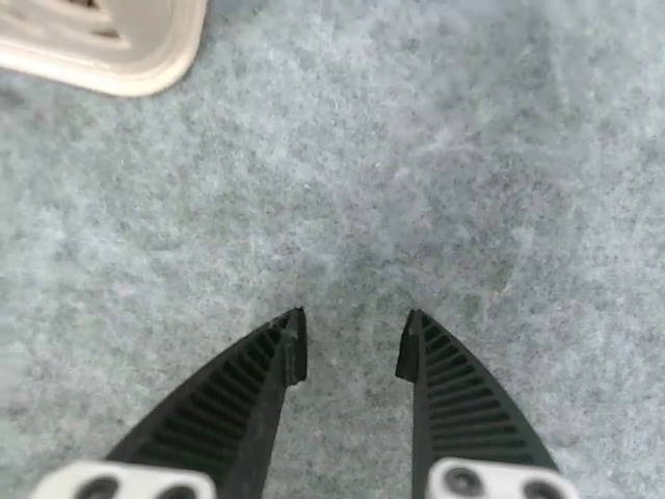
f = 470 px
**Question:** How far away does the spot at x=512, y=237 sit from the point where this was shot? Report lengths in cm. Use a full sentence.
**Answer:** In camera coordinates, the spot at x=512, y=237 has a depth of 14 cm.

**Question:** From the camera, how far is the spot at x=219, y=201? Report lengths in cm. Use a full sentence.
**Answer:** From where the picture was taken, the spot at x=219, y=201 is about 13 cm away.

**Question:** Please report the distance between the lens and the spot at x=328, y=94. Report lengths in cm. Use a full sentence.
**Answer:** The spot at x=328, y=94 is at a depth of 13 cm.

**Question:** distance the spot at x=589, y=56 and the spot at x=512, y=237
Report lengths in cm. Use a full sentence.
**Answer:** The spot at x=589, y=56 and the spot at x=512, y=237 are 6 cm apart.

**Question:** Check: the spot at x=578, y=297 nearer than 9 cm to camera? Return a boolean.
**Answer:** False

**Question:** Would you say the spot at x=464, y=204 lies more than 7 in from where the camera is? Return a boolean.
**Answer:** False

